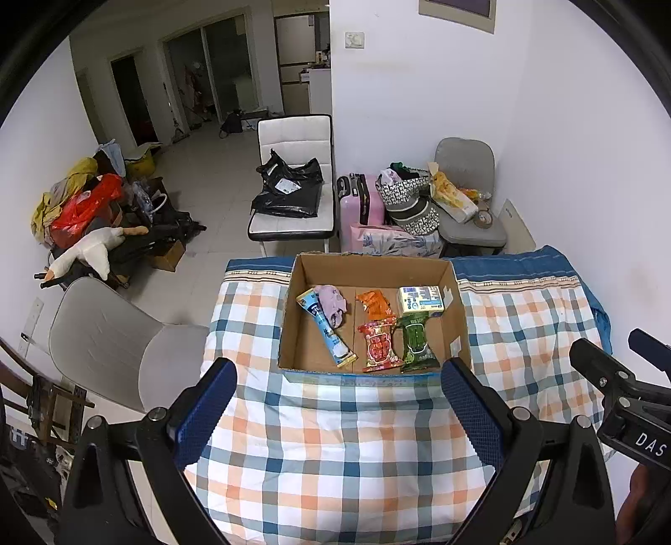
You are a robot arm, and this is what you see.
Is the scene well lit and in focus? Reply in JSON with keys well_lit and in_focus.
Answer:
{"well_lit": true, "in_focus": true}
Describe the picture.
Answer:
A gripper is held over a checkered cloth with an open cardboard box of packets on it, in a white-walled room with chairs, bags and a pile of clutter.
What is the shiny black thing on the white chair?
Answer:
a black plastic bag
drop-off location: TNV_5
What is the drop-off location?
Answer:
TNV_5
Tell me how far into the scene the green packet seen at (415, 342) sits, measured from the camera. In meters, please. Tell me briefly.
Answer:
Close to 0.485 m.
